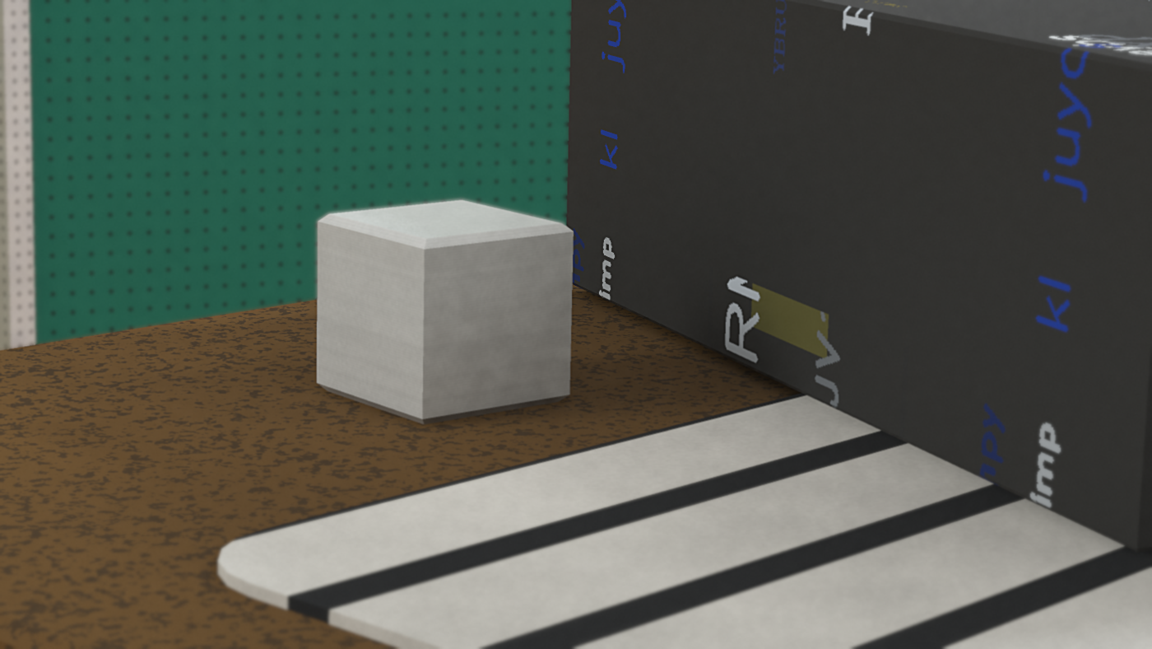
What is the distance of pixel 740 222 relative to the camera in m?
0.435

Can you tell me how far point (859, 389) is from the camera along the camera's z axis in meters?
0.402

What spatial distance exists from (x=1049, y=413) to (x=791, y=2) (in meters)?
0.091

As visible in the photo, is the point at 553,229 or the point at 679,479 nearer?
the point at 679,479

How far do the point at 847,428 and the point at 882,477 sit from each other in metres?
0.027

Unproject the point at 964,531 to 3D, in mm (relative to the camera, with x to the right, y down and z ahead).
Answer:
(51, 27, 347)

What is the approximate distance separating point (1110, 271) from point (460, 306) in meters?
0.105

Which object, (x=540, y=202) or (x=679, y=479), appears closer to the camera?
(x=679, y=479)

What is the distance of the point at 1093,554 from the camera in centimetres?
33.8

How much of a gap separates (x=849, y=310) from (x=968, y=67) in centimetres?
5.0

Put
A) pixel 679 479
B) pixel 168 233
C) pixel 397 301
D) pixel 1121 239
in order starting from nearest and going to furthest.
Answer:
pixel 1121 239 < pixel 679 479 < pixel 397 301 < pixel 168 233

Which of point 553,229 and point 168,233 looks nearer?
point 553,229

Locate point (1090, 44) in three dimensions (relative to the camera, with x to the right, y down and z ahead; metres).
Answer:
(0.068, -0.037, 0.352)

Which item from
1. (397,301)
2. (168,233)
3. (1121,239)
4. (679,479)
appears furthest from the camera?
(168,233)

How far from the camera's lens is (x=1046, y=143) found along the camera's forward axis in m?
0.352

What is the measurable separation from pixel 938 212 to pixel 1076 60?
4.1 cm

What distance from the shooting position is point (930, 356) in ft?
1.255

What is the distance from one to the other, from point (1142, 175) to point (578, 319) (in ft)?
0.541

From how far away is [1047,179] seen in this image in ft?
1.154

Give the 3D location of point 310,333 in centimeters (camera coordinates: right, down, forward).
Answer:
(-4.6, 0.2, 46.4)

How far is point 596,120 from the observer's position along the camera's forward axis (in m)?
0.487

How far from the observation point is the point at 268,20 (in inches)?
130.02

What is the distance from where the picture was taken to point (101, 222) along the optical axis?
129.07 inches
